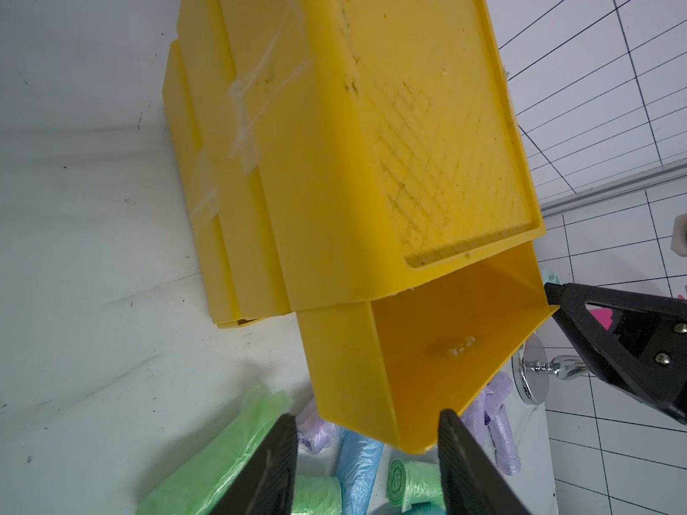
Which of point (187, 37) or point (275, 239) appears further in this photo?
point (187, 37)

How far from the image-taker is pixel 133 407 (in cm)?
22.5

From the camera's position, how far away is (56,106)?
234 mm

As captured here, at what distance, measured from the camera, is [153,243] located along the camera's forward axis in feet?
0.831

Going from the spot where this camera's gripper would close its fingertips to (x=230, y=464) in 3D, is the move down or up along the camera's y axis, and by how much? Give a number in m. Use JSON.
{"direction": "down", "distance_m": 0.098}

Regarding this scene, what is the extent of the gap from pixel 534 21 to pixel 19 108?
0.523 m

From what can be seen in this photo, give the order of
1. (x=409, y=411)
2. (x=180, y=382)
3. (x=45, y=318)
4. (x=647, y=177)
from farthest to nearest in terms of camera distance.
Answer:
1. (x=647, y=177)
2. (x=180, y=382)
3. (x=45, y=318)
4. (x=409, y=411)

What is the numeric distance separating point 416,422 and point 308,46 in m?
0.140

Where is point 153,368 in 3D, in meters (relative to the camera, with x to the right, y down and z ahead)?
(-0.149, 0.082, 0.236)

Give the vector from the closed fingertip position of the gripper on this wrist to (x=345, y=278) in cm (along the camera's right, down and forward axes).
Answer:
(-0.5, -4.4, 1.0)

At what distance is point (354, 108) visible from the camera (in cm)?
10.0

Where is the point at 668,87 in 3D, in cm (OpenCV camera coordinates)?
(50.1, -24.7, 41.5)

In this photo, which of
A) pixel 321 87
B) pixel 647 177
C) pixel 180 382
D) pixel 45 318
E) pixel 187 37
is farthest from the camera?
pixel 647 177

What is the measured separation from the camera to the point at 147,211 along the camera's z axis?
10.02 inches

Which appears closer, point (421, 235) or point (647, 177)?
point (421, 235)

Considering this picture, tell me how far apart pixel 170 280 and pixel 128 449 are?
11.8cm

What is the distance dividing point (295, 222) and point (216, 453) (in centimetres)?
20.1

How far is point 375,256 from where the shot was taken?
98 millimetres

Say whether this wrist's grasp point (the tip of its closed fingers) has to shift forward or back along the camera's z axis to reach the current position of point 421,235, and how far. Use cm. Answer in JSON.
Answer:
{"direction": "forward", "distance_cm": 1.9}

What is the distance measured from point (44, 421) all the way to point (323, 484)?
0.699ft

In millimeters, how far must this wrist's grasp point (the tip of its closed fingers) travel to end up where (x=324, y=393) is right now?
40

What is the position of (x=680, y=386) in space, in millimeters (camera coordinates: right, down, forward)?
(198, 71, 158)

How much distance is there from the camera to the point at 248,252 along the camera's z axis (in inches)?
6.77

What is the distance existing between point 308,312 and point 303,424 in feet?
0.616

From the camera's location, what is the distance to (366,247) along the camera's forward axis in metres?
0.099

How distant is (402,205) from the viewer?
11.1cm

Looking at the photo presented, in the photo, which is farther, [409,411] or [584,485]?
[584,485]
